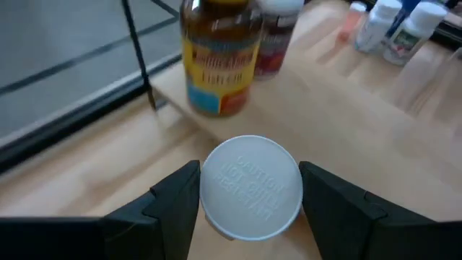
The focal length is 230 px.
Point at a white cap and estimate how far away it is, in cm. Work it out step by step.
Pixel: (250, 177)
Endpoints: (251, 136), (251, 240)
Size in the image = 240 - 136 = 104 px
True size ~ 4.4 cm
Depth = focal length * true size / size in the image = 230 * 4.4 / 104 = 9.7 cm
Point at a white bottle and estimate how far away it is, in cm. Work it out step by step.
Pixel: (413, 33)
Endpoints: (402, 22), (425, 41)
Size in the image = sqrt((425 - 402)**2 + (41 - 22)**2) = 30 px
True size ~ 4.8 cm
Depth = focal length * true size / size in the image = 230 * 4.8 / 30 = 36.8 cm
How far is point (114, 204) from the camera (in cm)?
24.0
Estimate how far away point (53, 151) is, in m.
0.265
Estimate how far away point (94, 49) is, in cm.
159.9
